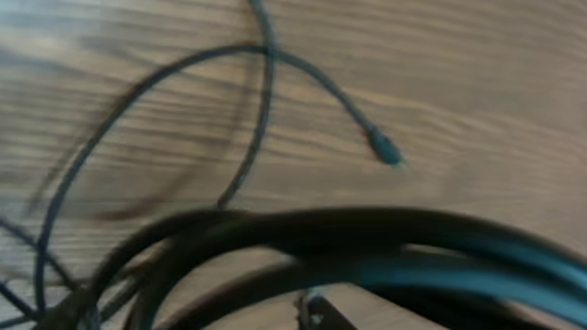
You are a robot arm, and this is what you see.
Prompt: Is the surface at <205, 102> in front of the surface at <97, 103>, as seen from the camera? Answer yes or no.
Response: No.

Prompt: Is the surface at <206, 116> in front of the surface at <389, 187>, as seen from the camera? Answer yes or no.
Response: Yes.

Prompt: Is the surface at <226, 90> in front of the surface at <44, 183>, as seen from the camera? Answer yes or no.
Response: No.

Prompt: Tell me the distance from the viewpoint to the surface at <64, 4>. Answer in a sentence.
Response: In camera coordinates, the surface at <64, 4> has a depth of 8.1 inches.

